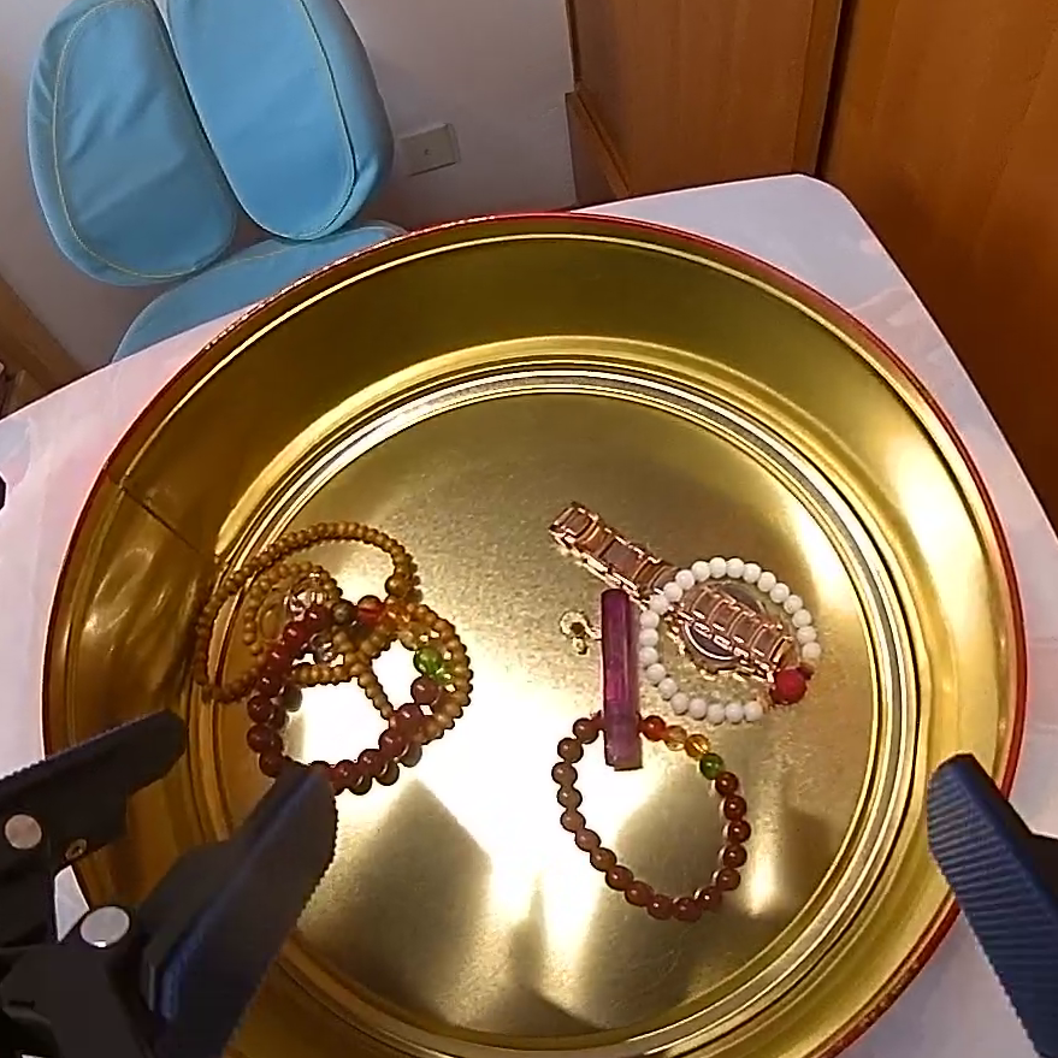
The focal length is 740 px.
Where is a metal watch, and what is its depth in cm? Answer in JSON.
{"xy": [600, 536], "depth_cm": 26.8}
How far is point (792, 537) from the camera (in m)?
0.263
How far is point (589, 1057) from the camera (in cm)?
19.3
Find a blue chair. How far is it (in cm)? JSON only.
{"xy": [196, 108], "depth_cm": 60.0}
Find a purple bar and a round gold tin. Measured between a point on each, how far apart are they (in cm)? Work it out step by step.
Purple bar: pixel (620, 686), depth ≈ 24.4 cm
Round gold tin: pixel (967, 626), depth ≈ 19.9 cm
Offset in the image plane ≈ 10.4 cm
Depth offset = 24.4 - 19.9 = 4.5 cm
Straight-line distance = √(offset in the image plane² + depth offset²) = √(10.4² + 4.5²) = 11.3 cm
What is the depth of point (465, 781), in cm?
23.5
